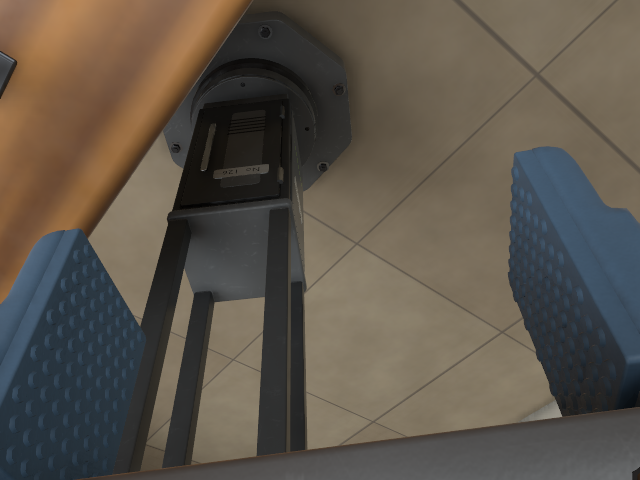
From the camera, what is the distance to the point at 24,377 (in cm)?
9.7

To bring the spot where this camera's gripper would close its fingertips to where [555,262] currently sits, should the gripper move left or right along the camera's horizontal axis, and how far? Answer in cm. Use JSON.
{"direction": "right", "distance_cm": 4.2}

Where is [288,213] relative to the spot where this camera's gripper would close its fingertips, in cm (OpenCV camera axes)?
(-3.8, -3.8, 62.0)

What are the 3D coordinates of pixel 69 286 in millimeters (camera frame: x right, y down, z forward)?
(-50, 9, 114)

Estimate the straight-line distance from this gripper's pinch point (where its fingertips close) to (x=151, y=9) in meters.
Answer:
0.211

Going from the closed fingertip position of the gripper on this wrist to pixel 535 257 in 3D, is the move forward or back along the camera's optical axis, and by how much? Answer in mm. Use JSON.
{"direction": "back", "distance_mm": 23}

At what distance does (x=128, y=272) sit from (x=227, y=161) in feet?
2.326

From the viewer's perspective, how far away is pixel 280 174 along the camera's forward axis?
0.809m

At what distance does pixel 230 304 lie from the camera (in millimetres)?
1530

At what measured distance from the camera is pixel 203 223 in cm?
77.5

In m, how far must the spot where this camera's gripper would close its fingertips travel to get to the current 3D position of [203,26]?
0.204

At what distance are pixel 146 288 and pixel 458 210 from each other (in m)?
0.807

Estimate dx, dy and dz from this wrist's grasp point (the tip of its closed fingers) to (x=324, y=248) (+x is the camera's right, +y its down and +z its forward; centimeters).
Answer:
(1.4, 1.7, 128.5)

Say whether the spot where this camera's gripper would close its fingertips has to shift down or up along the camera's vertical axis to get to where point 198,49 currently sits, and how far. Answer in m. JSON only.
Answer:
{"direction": "up", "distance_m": 0.103}

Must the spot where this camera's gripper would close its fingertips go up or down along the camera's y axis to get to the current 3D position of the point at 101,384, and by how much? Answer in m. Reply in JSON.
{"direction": "down", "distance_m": 0.026}

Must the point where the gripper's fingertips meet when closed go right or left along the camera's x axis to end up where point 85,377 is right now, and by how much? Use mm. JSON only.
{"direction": "left", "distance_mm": 44}

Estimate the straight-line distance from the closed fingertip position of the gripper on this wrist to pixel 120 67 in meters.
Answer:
0.223

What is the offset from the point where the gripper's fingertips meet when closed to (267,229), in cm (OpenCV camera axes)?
(-6.9, -1.8, 65.4)

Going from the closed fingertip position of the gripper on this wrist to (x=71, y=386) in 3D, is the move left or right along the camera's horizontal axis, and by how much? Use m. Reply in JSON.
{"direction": "left", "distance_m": 0.045}

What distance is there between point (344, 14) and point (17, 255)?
0.833 meters
